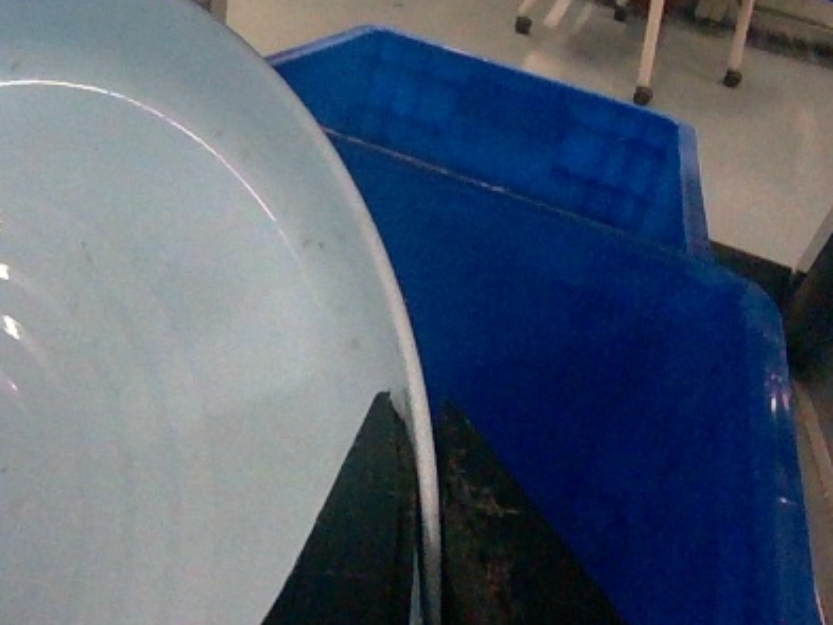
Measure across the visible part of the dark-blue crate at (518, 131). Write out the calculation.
Real span: about 33.0 cm
Endpoints: (285, 53), (700, 193)
Span in the image = sqrt((700 - 285)^2 + (193 - 53)^2) = 438 px
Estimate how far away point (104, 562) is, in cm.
11.4
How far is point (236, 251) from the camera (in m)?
0.118
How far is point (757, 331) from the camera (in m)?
0.346
